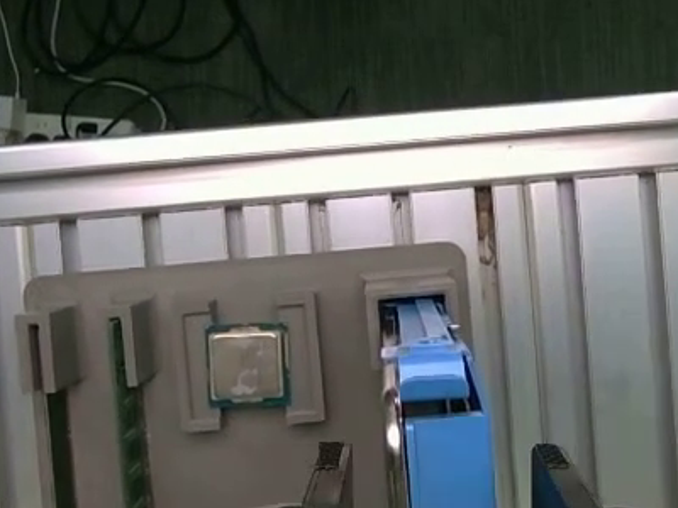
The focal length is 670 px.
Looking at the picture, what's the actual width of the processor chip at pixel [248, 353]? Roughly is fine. 34 millimeters
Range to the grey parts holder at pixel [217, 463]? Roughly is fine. 309 millimeters
